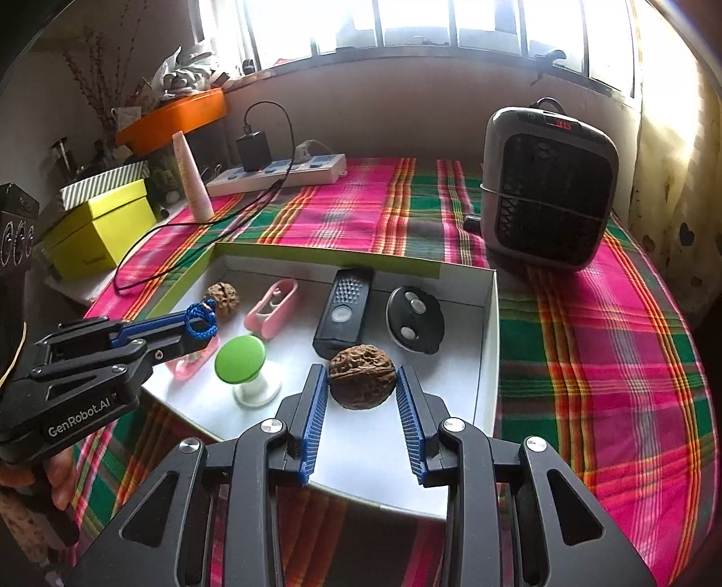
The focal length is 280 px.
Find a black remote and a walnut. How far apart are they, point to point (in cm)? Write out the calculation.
Black remote: pixel (339, 327), depth ≈ 16.4 cm
Walnut: pixel (362, 374), depth ≈ 11.1 cm
Difference across the image ≈ 1.9 cm
Depth difference = 16.4 - 11.1 = 5.3 cm
Distance = sqrt(difference across the image^2 + depth difference^2) = sqrt(1.9^2 + 5.3^2) = 5.6 cm
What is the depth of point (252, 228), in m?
0.32
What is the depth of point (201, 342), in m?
0.14
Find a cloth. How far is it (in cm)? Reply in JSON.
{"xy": [587, 319], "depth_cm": 16.7}
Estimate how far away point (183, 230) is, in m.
0.36
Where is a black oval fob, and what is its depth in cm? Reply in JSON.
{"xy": [414, 319], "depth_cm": 16.7}
